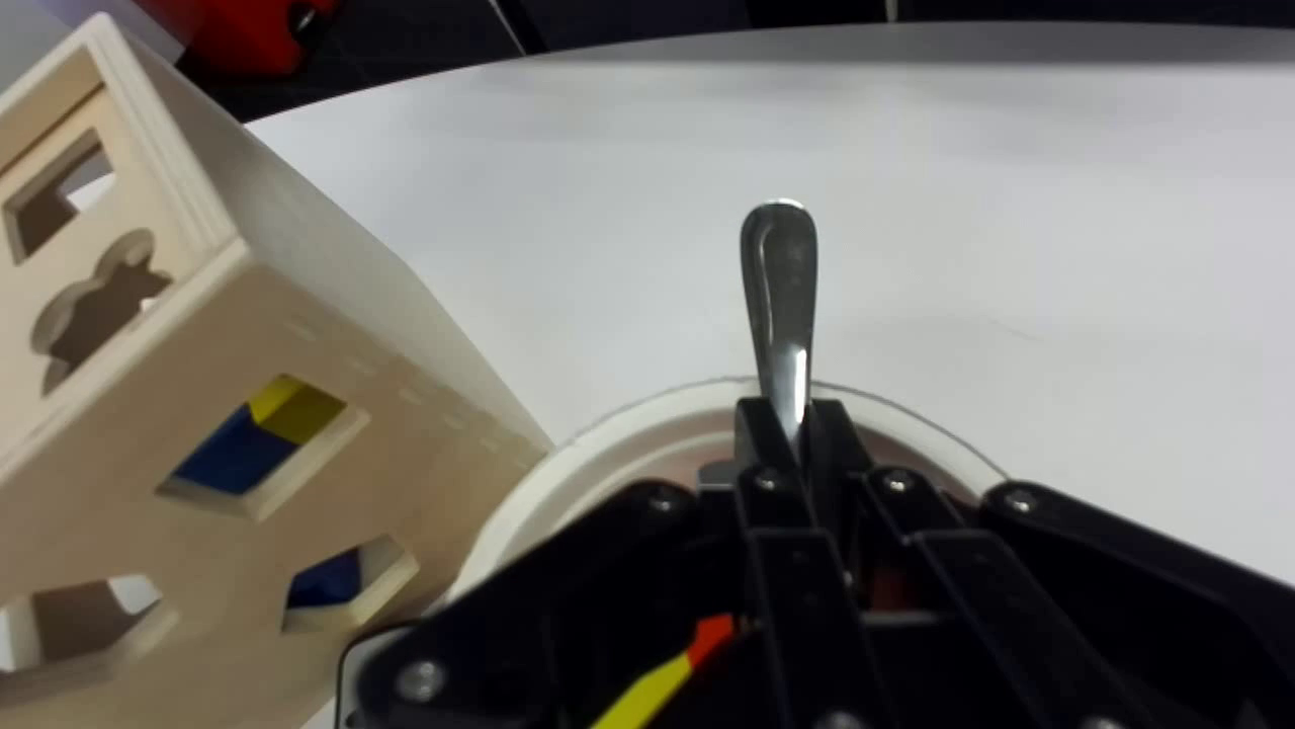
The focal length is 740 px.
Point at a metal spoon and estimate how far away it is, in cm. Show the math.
Pixel: (780, 239)
Endpoints: (752, 329), (812, 329)
Apparent span = 812 - 752 = 60 px
Real span ~ 1.4 cm
Depth = focal length * real span / apparent span = 740 * 1.4 / 60 = 17.3 cm
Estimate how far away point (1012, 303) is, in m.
0.229
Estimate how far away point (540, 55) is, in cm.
39.4
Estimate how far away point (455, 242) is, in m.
0.323
